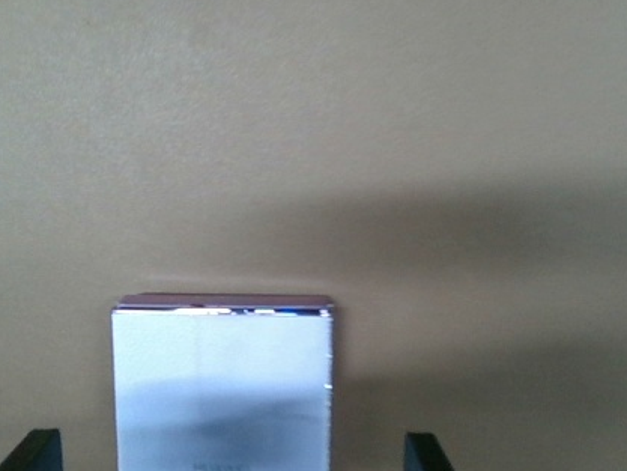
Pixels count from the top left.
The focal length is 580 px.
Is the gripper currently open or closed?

The gripper is open, as its two fingers are apart.

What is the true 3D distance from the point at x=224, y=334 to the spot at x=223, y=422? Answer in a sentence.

I get 3.1cm.

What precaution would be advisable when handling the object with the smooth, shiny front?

It should be held gently by its sides so that the shiny front is not scratched.

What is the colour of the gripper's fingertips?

The gripper's fingertips are black.

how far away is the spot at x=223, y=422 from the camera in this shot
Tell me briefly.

Maybe 19.7cm.

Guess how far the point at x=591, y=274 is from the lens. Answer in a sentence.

It's roughly 20.2cm from the lens.

